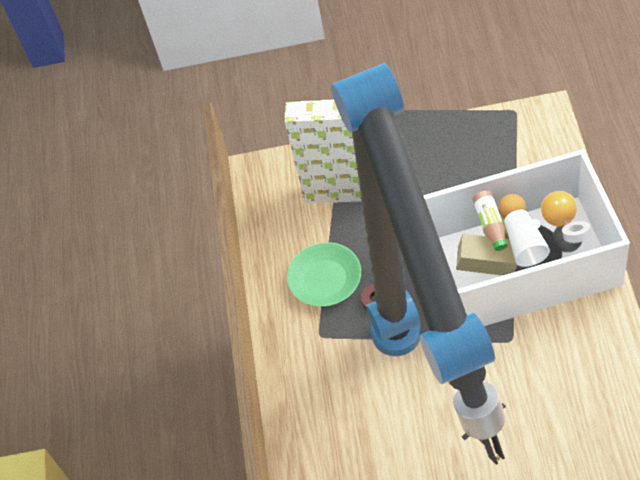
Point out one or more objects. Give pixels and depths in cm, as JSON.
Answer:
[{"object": "bottle", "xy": [490, 219], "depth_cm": 267.6}, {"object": "cup", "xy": [525, 239], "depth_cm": 262.3}]

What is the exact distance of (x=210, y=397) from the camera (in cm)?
370.7

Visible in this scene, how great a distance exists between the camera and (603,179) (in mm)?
3947

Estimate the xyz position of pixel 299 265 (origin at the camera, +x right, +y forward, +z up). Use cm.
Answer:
(-4.7, 285.1, -5.9)

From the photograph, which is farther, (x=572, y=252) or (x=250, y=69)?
(x=250, y=69)

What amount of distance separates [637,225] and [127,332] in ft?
5.30

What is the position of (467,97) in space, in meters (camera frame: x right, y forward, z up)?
(0.499, 4.200, 0.482)

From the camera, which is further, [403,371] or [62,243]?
[62,243]

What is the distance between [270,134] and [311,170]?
1.40 m

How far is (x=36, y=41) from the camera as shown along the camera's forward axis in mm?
4426

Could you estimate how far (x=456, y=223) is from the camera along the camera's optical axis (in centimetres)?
282.5

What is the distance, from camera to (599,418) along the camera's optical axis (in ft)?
8.42

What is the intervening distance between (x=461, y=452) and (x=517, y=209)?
0.55m

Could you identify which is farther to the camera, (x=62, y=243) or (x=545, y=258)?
(x=62, y=243)

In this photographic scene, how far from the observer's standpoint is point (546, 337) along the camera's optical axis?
8.803ft

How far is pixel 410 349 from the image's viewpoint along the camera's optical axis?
269.3cm

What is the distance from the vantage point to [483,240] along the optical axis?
2.70 m

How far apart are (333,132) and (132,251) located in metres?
1.48
